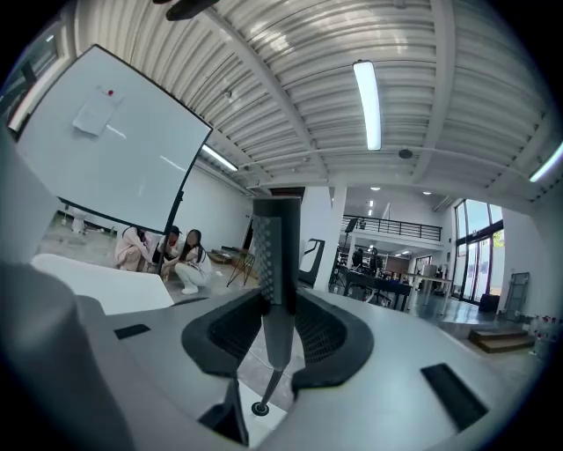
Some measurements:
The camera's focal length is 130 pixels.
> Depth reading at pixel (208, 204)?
13.4 ft
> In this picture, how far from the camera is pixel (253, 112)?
6.0 ft
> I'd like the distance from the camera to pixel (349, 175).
8.7 ft
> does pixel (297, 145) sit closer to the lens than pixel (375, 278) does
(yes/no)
No
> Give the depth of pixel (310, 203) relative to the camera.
11.7 ft
